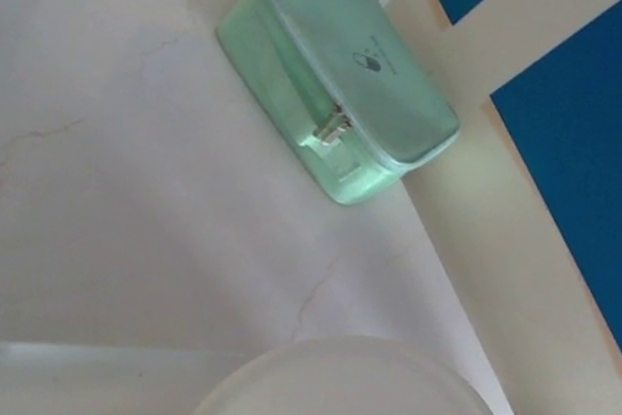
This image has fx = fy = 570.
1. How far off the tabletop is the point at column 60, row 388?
Roughly 5.2 cm
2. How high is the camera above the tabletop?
Roughly 36.7 cm
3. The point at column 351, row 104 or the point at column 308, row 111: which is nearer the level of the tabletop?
The point at column 308, row 111
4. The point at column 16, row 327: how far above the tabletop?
Roughly 0.0 cm
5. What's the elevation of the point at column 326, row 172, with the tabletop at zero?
Roughly 2.0 cm
